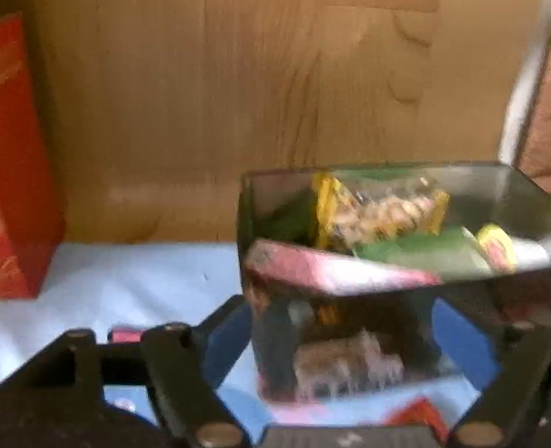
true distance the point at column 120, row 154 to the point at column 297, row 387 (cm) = 24
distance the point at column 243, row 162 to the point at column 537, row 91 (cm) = 27
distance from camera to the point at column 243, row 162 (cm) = 36
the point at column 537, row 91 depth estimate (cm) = 33
